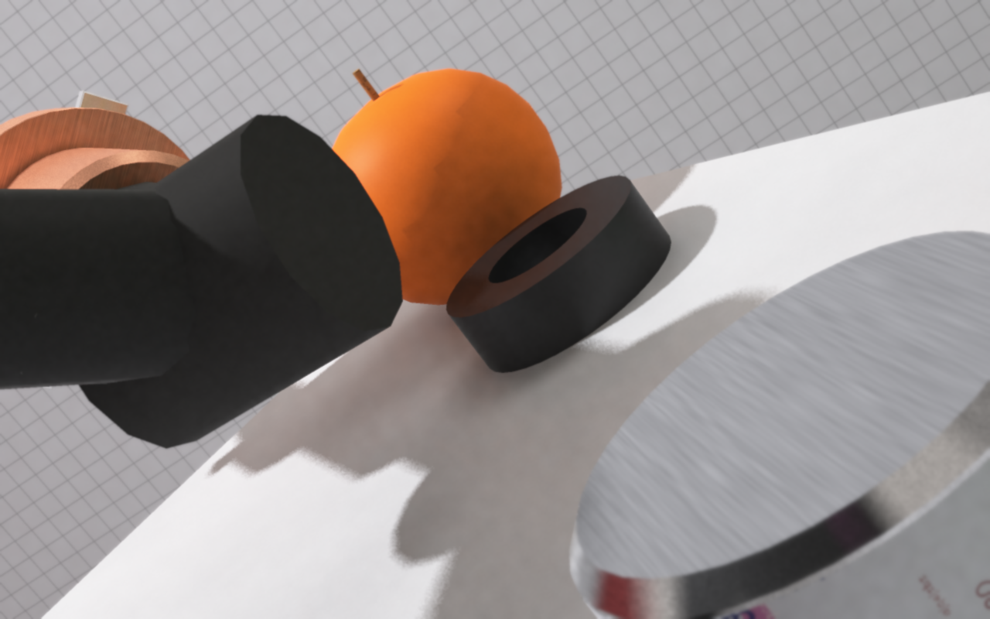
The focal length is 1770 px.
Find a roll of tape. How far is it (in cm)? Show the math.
Pixel: (564, 280)
Edge pixels: (470, 342), (649, 208)
Size in the image = √((649 - 470)² + (342 - 208)²) = 224 px
Actual size ≈ 5.8 cm
Depth = focal length · actual size / size in the image = 1770 · 5.8 / 224 = 45.8 cm
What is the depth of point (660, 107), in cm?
265.3
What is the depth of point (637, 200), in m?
0.46
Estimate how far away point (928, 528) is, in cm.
22.2
